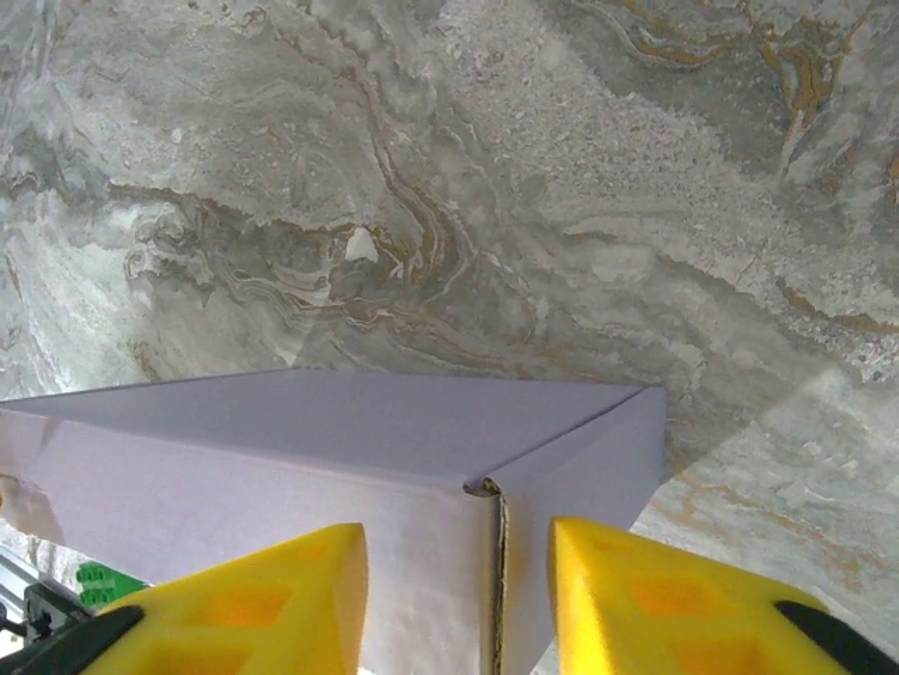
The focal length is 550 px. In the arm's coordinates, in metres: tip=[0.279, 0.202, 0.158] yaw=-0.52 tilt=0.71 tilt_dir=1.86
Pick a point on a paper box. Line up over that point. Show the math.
Paper box: pixel (173, 478)
Spot straight below the gripper: (460, 544)
Gap right in the image ≈ -0.080 m
Gap up in the image ≈ 0.004 m
Image right, in the arm's axes = (cos(yaw), sin(yaw)) = (cos(-0.52), sin(-0.52)) = (0.868, -0.497)
Image up, in the arm's axes = (-sin(yaw), cos(yaw)) = (0.497, 0.868)
Move = gap right × image right + gap up × image up = -0.080 × (0.868, -0.497) + 0.004 × (0.497, 0.868) = (-0.067, 0.043) m
New position = tip + move = (0.279, 0.202) + (-0.067, 0.043) = (0.212, 0.245) m
Distance to move = √((-0.067)² + 0.043²) = 0.080 m
Lined up to begin with (within 0.02 m)? 0.080 ≥ 0.02, so no
